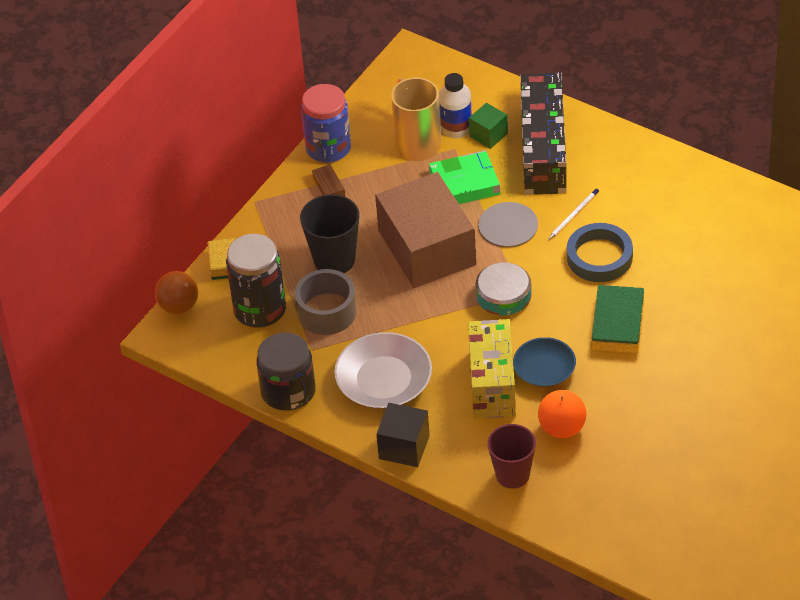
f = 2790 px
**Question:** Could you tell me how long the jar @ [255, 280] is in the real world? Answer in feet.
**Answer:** 0.5

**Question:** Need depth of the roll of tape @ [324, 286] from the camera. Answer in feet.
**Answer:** 14.1

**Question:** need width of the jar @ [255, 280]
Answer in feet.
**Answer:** 0.3

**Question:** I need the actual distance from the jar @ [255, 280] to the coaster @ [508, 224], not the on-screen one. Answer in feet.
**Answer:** 1.5

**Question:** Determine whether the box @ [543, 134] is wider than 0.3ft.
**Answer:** nope

